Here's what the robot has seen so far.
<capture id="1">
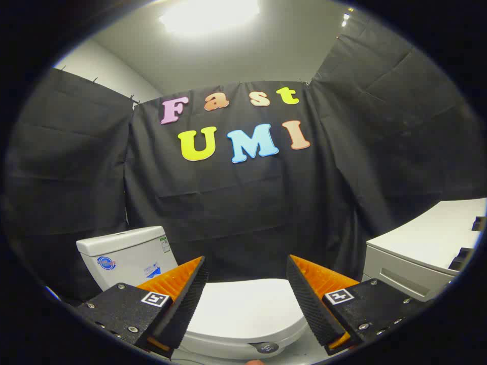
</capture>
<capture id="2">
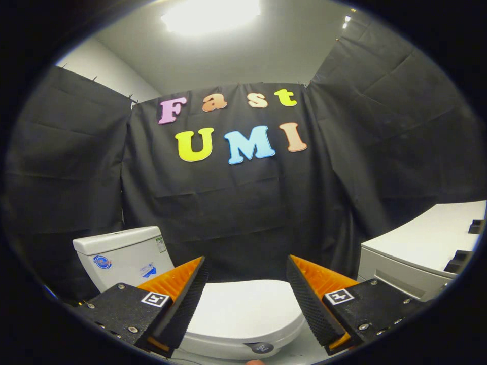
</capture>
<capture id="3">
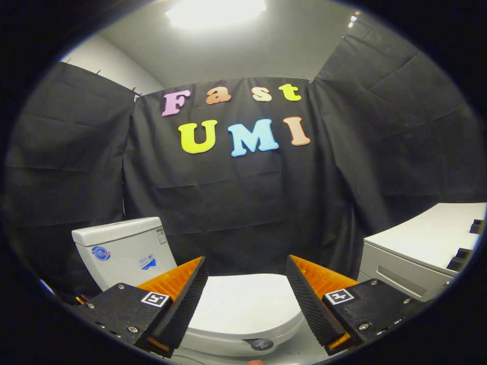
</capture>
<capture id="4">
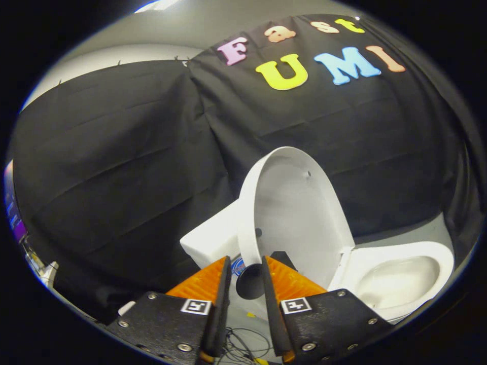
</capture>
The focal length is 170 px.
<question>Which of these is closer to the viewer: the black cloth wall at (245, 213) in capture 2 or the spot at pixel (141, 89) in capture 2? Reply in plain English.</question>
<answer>Going with the black cloth wall at (245, 213) in capture 2.</answer>
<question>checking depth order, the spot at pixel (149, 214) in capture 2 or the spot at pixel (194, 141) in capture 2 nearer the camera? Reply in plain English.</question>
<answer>The spot at pixel (149, 214) in capture 2 is the nearer one.</answer>
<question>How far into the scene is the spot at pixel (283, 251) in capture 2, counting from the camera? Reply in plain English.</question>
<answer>Looks like 110 centimeters.</answer>
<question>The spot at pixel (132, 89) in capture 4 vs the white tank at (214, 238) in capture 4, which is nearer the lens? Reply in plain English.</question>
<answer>Going with the white tank at (214, 238) in capture 4.</answer>
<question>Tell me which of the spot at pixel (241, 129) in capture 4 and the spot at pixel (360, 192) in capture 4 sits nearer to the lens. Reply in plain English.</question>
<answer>Pretty sure it's the spot at pixel (360, 192) in capture 4.</answer>
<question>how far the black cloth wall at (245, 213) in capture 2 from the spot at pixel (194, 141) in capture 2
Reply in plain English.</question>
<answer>roughly 80 centimeters</answer>
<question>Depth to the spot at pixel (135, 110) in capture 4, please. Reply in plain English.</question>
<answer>Roughly 80 centimeters.</answer>
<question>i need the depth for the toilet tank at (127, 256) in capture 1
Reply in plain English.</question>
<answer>Maybe 34 centimeters.</answer>
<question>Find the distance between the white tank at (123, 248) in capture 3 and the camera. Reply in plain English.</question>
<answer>It's 34 centimeters away.</answer>
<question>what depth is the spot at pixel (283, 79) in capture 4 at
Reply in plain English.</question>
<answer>The spot at pixel (283, 79) in capture 4 sits about 90 centimeters away.</answer>
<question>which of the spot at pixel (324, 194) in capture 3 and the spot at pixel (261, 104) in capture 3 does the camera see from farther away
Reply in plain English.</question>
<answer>The spot at pixel (261, 104) in capture 3 is the more distant one.</answer>
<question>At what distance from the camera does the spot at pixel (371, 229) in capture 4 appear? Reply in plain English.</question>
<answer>Its depth is about 88 centimeters.</answer>
